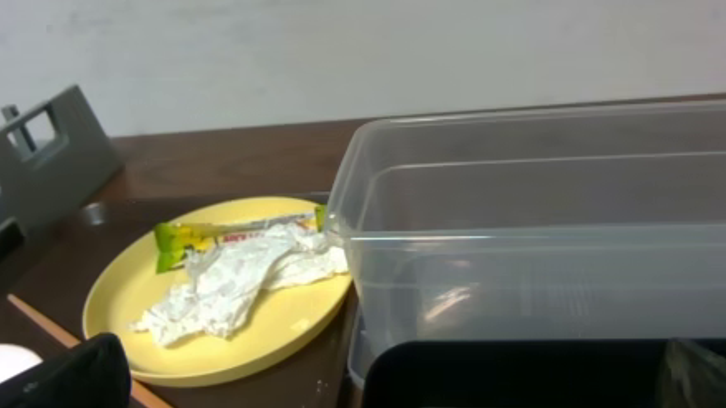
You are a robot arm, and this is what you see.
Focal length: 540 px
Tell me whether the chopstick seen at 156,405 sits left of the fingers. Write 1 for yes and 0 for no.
1
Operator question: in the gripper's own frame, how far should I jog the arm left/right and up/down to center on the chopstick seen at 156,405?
Move the gripper 12.8 centimeters to the left and 16.2 centimeters down.
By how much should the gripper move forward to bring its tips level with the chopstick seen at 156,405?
I'd say 14.7 centimeters.
